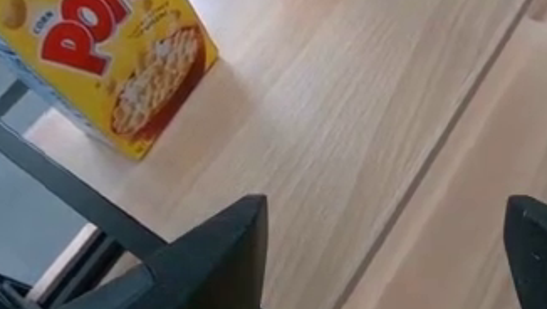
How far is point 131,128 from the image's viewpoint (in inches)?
10.50

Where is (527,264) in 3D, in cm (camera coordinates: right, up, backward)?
(4.4, -1.9, -9.1)

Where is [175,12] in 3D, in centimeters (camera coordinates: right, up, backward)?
(-4.5, 6.7, -26.0)

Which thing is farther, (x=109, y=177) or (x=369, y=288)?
(x=369, y=288)

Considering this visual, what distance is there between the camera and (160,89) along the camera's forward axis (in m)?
0.272

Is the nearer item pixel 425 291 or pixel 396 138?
pixel 396 138

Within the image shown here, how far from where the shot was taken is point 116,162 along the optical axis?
28.3cm

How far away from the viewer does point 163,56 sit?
0.265 metres

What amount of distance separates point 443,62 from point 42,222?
150.1 cm

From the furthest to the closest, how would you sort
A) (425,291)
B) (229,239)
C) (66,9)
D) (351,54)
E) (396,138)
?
(425,291), (351,54), (396,138), (66,9), (229,239)

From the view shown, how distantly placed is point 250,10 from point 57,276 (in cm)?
24.3

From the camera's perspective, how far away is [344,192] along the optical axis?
9.46 inches

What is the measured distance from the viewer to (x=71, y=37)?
0.733ft

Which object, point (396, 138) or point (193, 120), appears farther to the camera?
point (193, 120)

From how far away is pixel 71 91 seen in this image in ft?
0.764

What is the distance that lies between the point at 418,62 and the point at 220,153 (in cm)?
10.6

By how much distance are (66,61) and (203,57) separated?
0.257 ft

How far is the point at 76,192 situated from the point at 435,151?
15.5cm

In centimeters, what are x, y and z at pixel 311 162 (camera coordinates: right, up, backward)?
(1.8, -0.3, -25.2)

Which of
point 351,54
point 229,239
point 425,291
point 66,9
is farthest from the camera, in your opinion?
point 425,291

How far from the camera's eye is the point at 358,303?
0.363 meters

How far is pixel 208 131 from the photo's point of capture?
0.907ft
